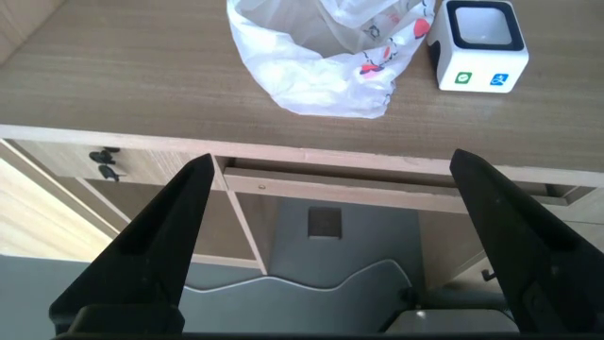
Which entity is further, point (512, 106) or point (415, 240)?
point (415, 240)

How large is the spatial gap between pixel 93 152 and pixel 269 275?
2.275ft

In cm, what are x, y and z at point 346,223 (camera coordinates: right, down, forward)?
(14.9, 15.6, 107.5)

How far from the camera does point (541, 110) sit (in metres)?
0.405

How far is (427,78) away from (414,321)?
740 mm

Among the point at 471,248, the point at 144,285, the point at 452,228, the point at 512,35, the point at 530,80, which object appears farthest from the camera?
the point at 452,228

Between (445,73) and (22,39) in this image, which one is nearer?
(445,73)

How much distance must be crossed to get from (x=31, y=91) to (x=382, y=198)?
0.514 metres

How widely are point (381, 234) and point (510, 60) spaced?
75.5 cm

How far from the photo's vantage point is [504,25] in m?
0.397

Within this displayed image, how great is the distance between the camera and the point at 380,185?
46.1cm

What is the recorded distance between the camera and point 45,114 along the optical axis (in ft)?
1.284

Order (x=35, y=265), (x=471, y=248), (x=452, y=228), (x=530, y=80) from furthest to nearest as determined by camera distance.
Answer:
(x=35, y=265) > (x=452, y=228) > (x=471, y=248) > (x=530, y=80)

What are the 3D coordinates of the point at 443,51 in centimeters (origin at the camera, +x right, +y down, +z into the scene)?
(18.1, -16.4, 40.2)

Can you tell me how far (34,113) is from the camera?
0.392 m

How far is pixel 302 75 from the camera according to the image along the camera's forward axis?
0.342 m

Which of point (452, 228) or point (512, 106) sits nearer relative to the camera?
point (512, 106)

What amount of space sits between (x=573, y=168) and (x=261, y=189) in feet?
1.304

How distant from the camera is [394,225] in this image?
42.25 inches

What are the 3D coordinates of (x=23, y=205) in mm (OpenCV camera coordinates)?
(-567, 54, 624)

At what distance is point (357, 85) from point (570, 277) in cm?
30.8

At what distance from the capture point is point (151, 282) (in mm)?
81

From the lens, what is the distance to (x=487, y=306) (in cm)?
93.2
